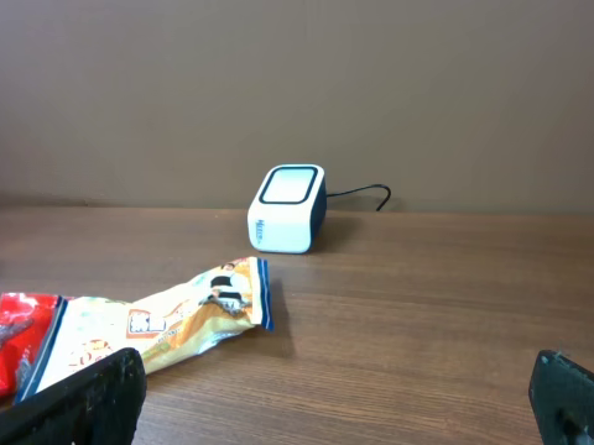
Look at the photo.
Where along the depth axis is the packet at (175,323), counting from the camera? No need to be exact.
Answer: Relative to the camera, the packet at (175,323) sits at a depth of 36 centimetres.
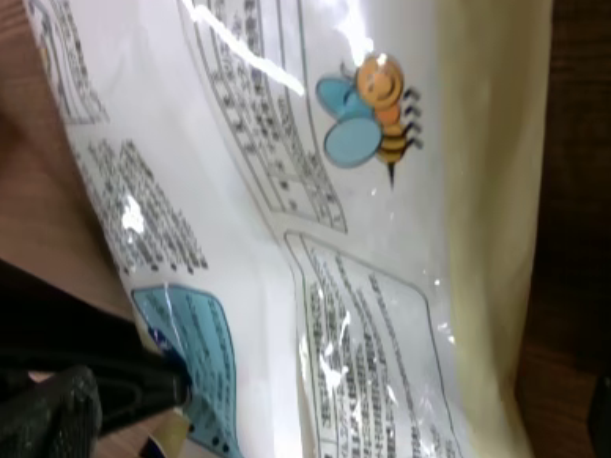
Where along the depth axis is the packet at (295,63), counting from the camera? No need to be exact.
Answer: Relative to the camera, the packet at (295,63) sits at a depth of 7 centimetres.
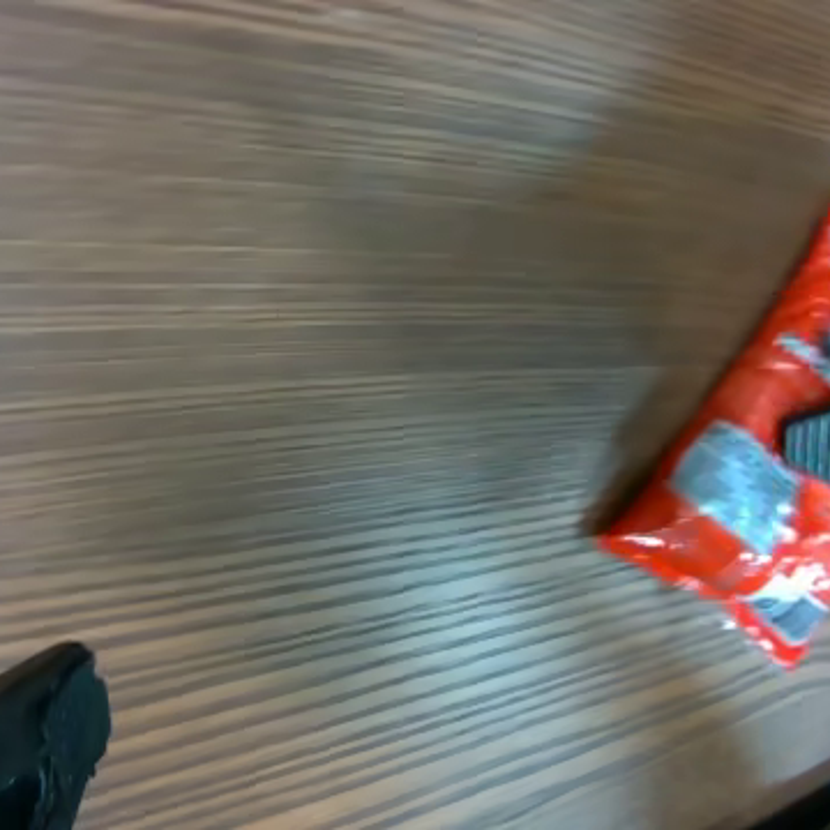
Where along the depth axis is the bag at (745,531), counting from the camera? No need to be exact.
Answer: Relative to the camera, the bag sits at a depth of 26 centimetres.
